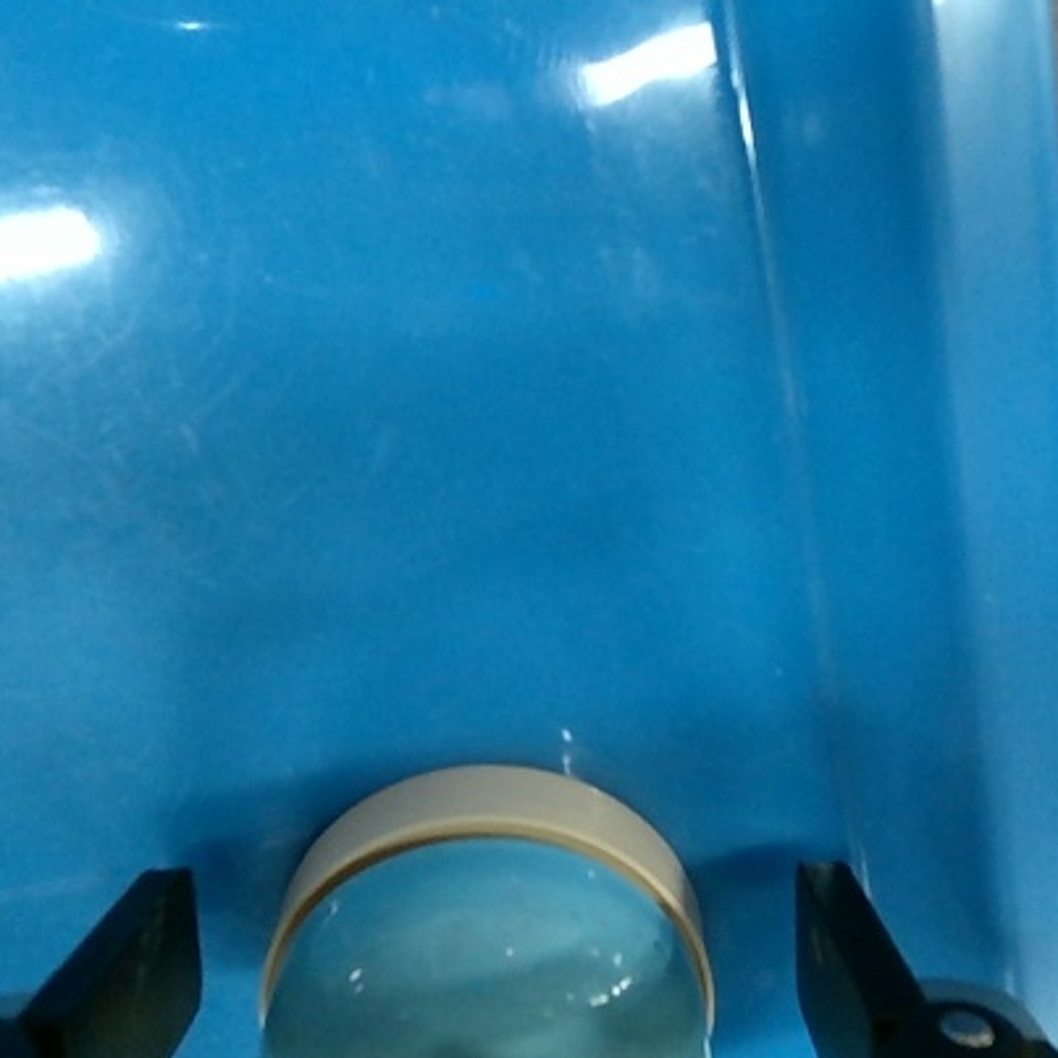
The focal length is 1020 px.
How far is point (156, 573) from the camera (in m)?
0.136
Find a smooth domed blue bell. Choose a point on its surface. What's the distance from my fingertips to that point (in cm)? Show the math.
Where the fingertips would meet: at (495, 883), depth: about 16.4 cm
Smooth domed blue bell: at (486, 970), depth: about 12.3 cm
Forward = object depth - fingertip depth = 12.3 - 16.4 = -4.1 cm
Right of the fingertips: about 0.2 cm
Down from the fingertips: about -0.4 cm
Total distance = sqrt(forward^2 + right^2 + down^2) = sqrt((-4.1)^2 + 0.2^2 + (-0.4)^2) = 4.1 cm
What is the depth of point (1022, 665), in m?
0.112
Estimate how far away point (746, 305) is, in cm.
12.8
